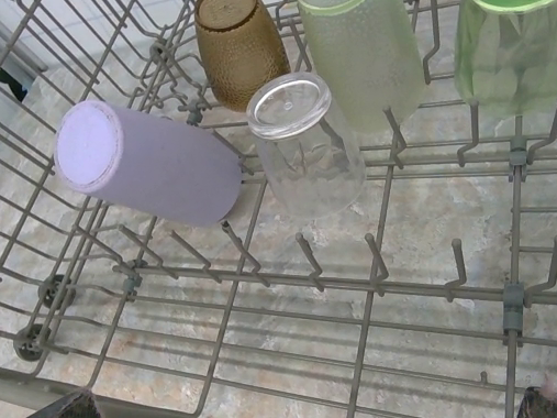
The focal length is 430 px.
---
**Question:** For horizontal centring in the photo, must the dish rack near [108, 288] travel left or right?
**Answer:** right

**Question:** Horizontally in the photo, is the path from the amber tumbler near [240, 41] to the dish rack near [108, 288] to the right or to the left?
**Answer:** left

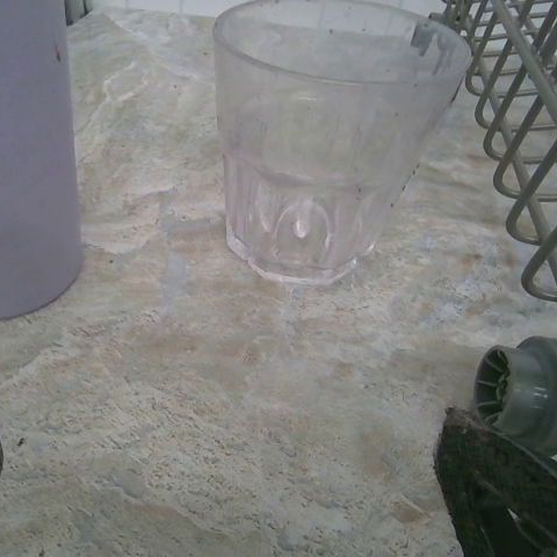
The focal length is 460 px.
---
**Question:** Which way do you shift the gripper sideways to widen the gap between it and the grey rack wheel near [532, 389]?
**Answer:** left

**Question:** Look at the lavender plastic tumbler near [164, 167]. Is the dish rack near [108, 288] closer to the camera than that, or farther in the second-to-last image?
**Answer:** farther

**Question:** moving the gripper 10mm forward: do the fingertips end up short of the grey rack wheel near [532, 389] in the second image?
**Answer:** yes

